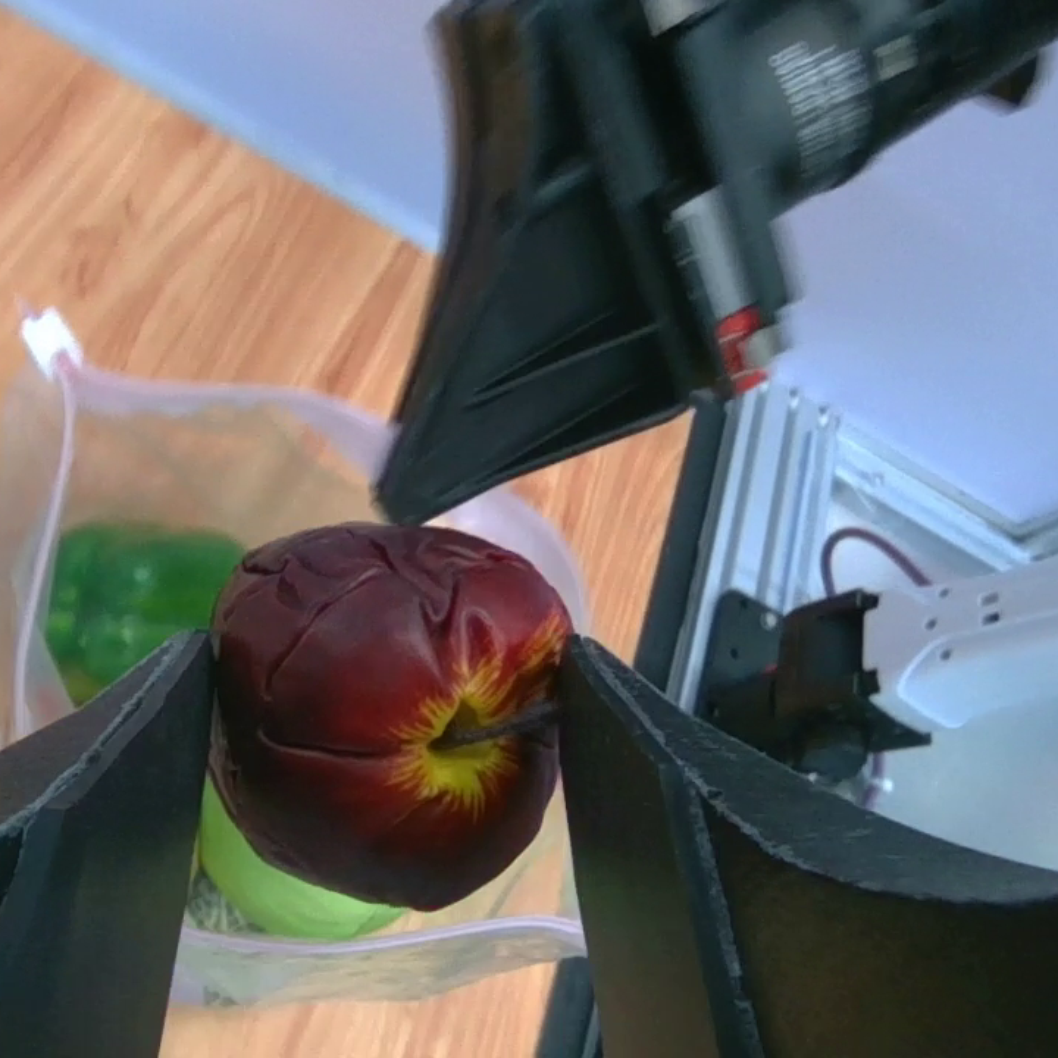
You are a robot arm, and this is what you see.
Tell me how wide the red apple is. 4.9 cm.
